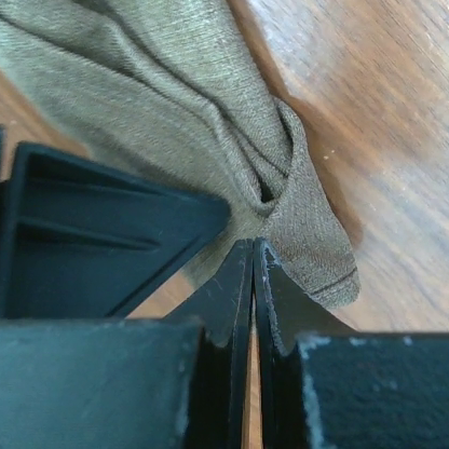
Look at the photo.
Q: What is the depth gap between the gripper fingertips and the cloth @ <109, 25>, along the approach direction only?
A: 5.8cm
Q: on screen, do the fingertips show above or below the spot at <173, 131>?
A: below
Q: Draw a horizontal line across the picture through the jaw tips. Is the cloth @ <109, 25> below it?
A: no
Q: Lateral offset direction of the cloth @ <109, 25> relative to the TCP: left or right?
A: left
